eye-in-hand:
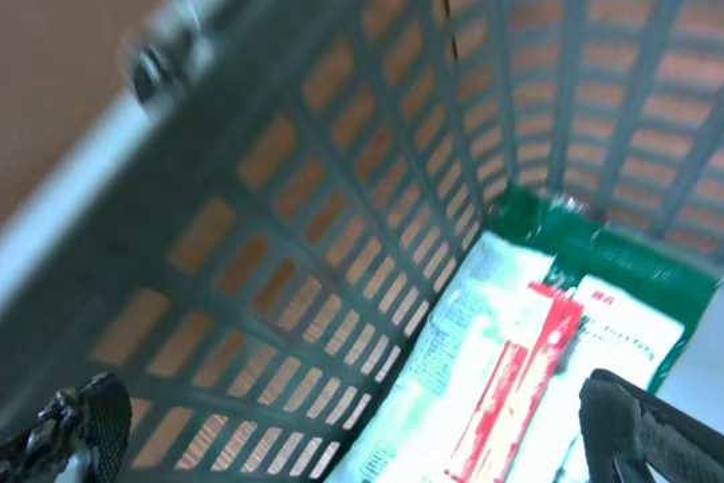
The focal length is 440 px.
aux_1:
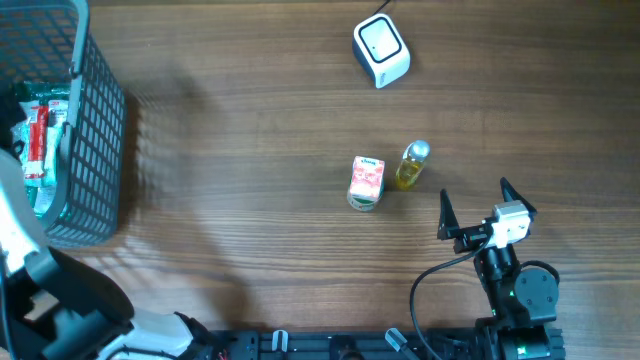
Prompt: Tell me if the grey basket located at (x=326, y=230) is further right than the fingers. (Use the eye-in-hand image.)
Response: No

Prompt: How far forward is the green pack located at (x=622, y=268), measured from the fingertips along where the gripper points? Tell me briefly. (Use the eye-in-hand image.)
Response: 167 millimeters along the approach axis.

